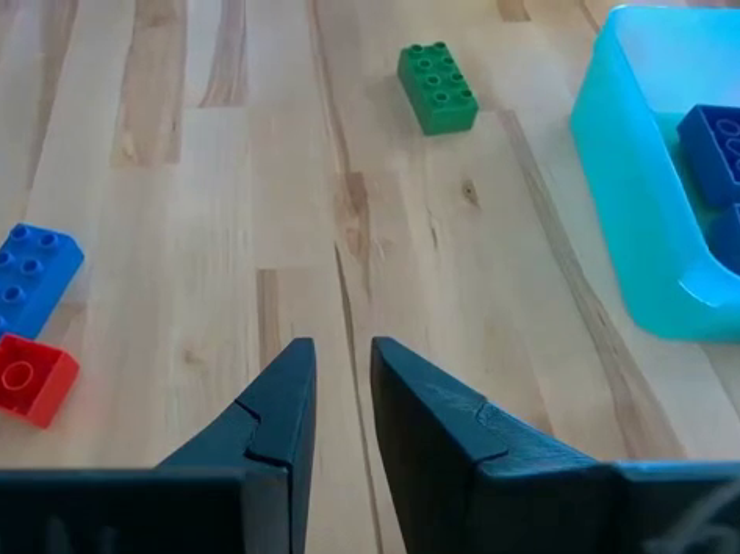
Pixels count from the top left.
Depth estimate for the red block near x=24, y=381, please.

22.2 cm from the camera.

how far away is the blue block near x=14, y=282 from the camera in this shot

About 24.3 cm from the camera.

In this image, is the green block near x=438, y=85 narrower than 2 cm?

no

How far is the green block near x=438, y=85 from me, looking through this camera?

It's about 31.8 cm away.

